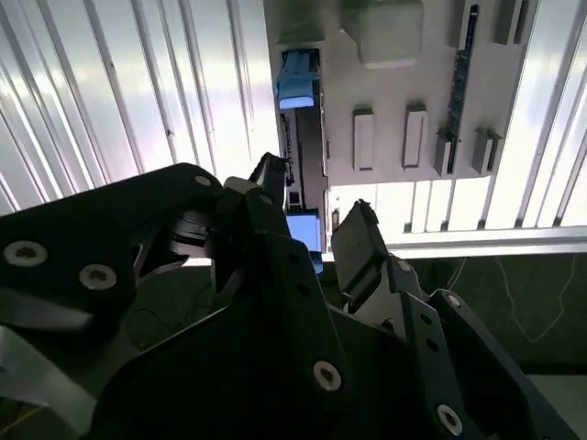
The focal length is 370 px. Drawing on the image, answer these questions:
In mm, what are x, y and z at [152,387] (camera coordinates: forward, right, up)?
(57, -22, -27)

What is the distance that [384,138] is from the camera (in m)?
0.340

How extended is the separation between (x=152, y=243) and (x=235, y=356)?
43mm

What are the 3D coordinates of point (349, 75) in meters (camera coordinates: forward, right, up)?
(0.313, 0.050, 0.123)

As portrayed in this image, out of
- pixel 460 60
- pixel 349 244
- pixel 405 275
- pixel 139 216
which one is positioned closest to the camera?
pixel 139 216

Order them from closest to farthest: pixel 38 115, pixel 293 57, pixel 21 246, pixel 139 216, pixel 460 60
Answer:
pixel 21 246 → pixel 139 216 → pixel 293 57 → pixel 460 60 → pixel 38 115

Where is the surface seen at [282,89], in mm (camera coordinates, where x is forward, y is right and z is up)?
(177, -5, 63)

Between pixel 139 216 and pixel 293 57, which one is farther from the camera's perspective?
pixel 293 57

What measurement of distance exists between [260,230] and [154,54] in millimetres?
289

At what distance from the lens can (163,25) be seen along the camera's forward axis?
30.6cm

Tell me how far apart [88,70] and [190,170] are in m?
0.296

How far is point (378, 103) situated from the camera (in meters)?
0.324

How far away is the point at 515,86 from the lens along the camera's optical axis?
319 mm

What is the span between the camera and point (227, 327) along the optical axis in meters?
0.073

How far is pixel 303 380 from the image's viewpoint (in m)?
0.060

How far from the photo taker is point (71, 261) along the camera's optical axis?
6.4cm

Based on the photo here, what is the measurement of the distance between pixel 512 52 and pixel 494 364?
0.303 metres

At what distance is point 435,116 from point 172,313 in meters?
1.575

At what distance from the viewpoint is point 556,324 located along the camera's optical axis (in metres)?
1.618

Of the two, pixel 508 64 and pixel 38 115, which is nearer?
pixel 508 64

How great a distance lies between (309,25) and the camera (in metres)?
0.295

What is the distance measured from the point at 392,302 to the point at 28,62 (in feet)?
1.269

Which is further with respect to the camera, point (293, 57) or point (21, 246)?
point (293, 57)
